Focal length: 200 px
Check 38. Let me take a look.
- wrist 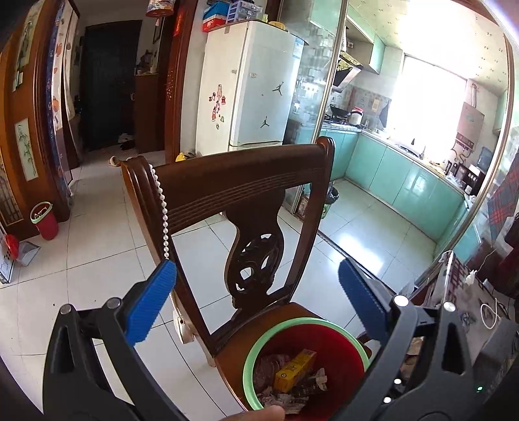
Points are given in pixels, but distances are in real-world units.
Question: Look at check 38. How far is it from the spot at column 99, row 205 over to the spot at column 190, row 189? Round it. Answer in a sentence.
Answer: The segment joining the spot at column 99, row 205 and the spot at column 190, row 189 has a length of 1.8 metres.

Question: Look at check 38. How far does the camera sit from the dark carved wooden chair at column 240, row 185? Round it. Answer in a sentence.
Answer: The photo places the dark carved wooden chair at column 240, row 185 at a depth of 0.3 metres.

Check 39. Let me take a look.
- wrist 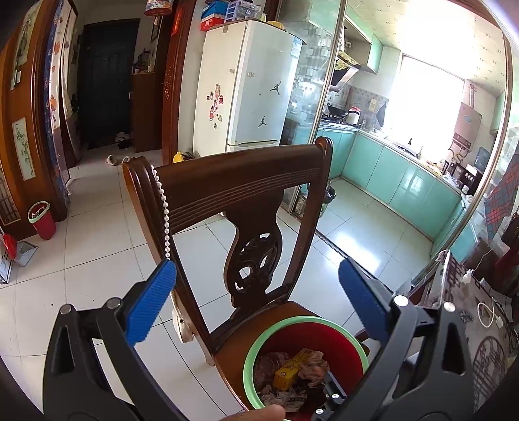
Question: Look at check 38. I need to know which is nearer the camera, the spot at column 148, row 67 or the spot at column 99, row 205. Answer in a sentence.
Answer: Measured from the camera, the closer of the spot at column 148, row 67 and the spot at column 99, row 205 is the spot at column 99, row 205.

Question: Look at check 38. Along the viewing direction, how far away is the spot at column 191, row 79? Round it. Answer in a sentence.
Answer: The distance between the lens and the spot at column 191, row 79 is 1.3 metres.

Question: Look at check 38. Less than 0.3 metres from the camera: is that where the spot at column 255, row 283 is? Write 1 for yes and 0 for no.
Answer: 0

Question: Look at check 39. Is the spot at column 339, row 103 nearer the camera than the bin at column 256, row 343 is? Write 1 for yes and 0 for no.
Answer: 0

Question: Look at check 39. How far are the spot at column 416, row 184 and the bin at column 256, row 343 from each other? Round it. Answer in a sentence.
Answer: The vector from the spot at column 416, row 184 to the bin at column 256, row 343 has a length of 2.6 metres.

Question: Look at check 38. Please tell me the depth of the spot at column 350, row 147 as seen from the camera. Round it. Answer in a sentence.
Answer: The z-distance from the camera to the spot at column 350, row 147 is 2.4 metres.

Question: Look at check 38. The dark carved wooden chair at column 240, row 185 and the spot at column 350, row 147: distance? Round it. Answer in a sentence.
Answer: A string stretched from the dark carved wooden chair at column 240, row 185 to the spot at column 350, row 147 would measure 2.5 metres.

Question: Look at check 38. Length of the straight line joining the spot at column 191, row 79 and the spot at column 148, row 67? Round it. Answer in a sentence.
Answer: The spot at column 148, row 67 lies at a distance from the spot at column 191, row 79 of about 1.5 metres.

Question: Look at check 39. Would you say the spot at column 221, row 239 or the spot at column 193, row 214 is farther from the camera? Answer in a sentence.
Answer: Out of the spot at column 221, row 239 and the spot at column 193, row 214, the one further from the camera is the spot at column 221, row 239.

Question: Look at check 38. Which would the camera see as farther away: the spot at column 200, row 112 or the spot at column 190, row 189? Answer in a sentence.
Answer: Of the spot at column 200, row 112 and the spot at column 190, row 189, the one sitting further away is the spot at column 200, row 112.

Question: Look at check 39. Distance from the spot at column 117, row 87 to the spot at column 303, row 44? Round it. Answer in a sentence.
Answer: The spot at column 303, row 44 and the spot at column 117, row 87 sit about 2.8 metres from each other.

